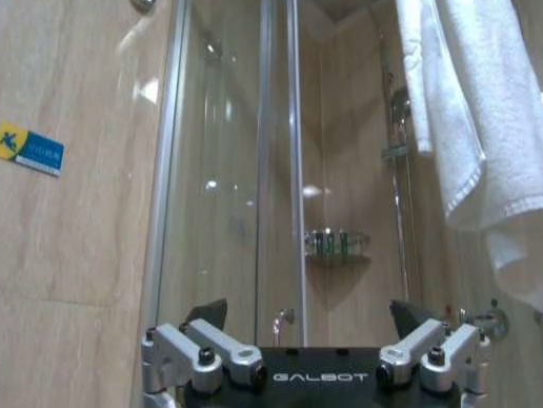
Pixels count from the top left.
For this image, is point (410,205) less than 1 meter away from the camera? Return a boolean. false
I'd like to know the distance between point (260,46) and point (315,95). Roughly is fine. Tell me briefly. Around 1.0 meters, point to point.
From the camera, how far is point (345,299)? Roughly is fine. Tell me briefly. I'd say 1.6 meters.
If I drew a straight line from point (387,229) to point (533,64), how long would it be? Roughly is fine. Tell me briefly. Estimated: 0.7 meters.
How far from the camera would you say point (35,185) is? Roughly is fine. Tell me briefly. 0.8 meters, roughly.
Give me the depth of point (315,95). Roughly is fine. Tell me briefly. It's roughly 1.8 meters from the lens.
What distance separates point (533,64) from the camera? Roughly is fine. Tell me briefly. Around 1.2 meters.
